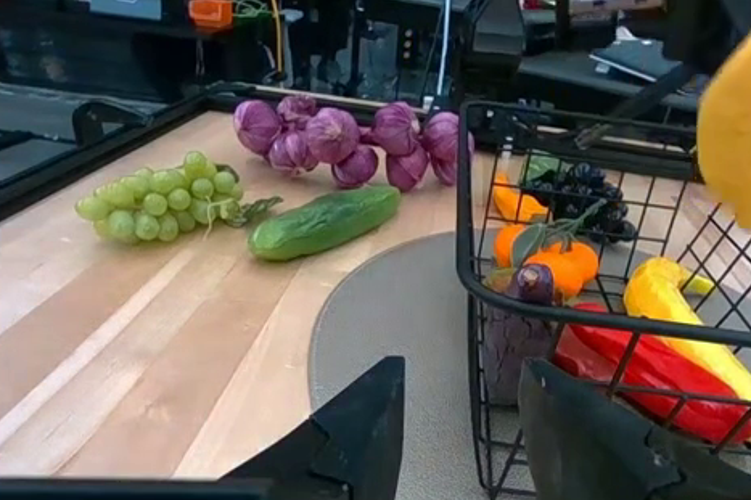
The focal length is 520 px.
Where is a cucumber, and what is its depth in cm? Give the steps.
Pixel: (343, 214)
Opposite edges: (316, 200), (335, 246)
Apparent size = sqrt((335 - 316)^2 + (246 - 200)^2) = 50 px
Real size: about 4.1 cm
Distance from the camera = focal length * real size / apparent size = 520 * 4.1 / 50 = 42.6 cm
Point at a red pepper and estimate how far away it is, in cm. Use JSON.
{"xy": [590, 349], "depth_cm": 30.6}
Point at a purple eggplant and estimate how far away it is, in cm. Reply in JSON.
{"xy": [518, 335], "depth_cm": 27.2}
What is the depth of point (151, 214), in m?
0.396
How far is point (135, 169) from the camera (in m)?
0.539
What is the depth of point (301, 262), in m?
0.430
